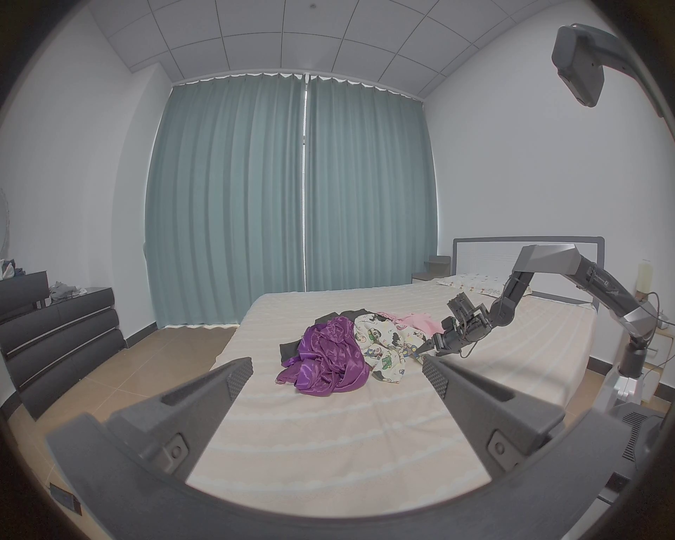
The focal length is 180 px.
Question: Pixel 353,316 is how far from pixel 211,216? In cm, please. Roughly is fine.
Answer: 164

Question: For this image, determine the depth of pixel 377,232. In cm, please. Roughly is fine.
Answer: 190

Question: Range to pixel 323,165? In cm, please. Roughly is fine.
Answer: 168

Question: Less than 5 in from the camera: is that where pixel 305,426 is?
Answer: Nope

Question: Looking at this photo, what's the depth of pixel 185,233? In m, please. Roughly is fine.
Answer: 1.43

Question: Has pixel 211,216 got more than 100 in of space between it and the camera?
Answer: Nope

